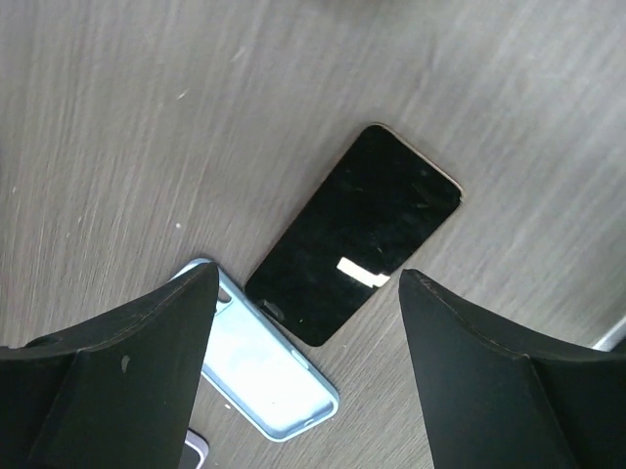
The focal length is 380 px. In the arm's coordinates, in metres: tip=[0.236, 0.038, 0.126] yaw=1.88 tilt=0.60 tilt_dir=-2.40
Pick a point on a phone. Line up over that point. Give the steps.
Phone: at (385, 197)
Going straight down, the gripper lands at: (356, 209)
Gap right in the image ≈ 0.019 m
Gap up in the image ≈ 0.009 m
Image right, in the arm's axes = (cos(yaw), sin(yaw)) = (cos(1.88), sin(1.88)) = (-0.304, 0.953)
Image up, in the arm's axes = (-sin(yaw), cos(yaw)) = (-0.953, -0.304)
Move = gap right × image right + gap up × image up = 0.019 × (-0.304, 0.953) + 0.009 × (-0.953, -0.304) = (-0.014, 0.015) m
Goal = tip + move = (0.236, 0.038) + (-0.014, 0.015) = (0.222, 0.053) m
Distance to move = √((-0.014)² + 0.015²) = 0.021 m
Lined up before moving (within 0.02 m)? 0.021 ≥ 0.02, so no
